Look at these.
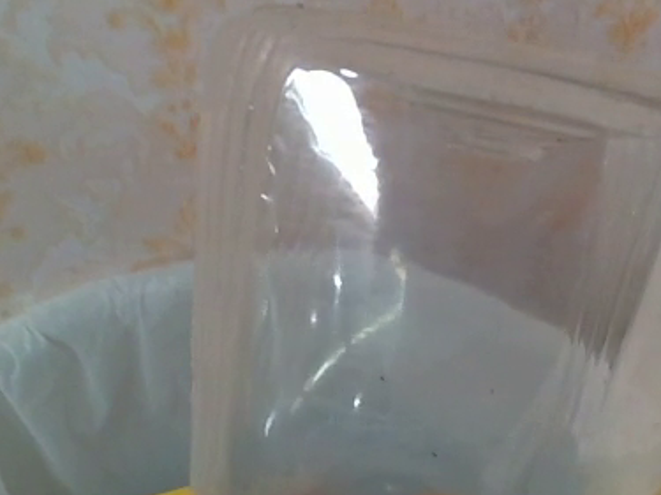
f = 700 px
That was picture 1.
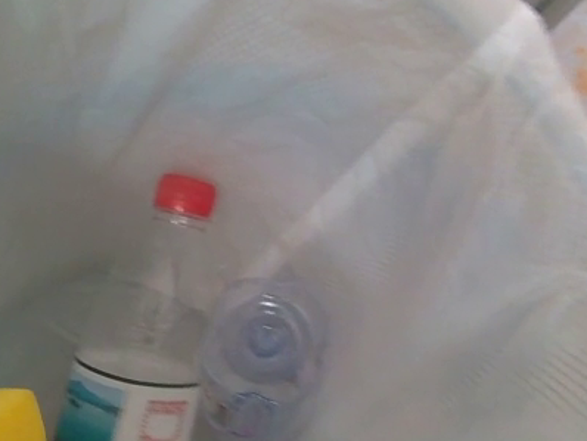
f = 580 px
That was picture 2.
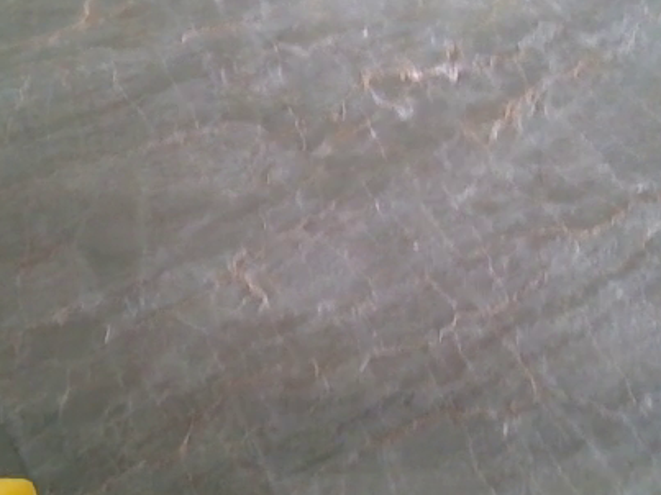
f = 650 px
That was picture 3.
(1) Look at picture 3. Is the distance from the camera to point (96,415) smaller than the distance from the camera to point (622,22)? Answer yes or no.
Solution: yes
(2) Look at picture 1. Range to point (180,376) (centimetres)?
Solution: 27.9
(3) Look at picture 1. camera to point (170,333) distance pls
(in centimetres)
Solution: 26.2
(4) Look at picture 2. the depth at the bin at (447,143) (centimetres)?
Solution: 20.8
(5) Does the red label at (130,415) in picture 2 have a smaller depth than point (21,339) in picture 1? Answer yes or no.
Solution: no
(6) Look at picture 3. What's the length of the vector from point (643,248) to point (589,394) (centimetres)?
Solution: 5.1
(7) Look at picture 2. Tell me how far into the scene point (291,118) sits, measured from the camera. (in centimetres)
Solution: 25.1
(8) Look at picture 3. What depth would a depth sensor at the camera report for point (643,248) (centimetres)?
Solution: 19.0
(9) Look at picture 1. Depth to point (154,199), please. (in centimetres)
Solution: 23.7
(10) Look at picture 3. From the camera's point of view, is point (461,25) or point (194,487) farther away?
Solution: point (461,25)
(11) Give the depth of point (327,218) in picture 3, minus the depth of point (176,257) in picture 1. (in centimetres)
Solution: -4.9
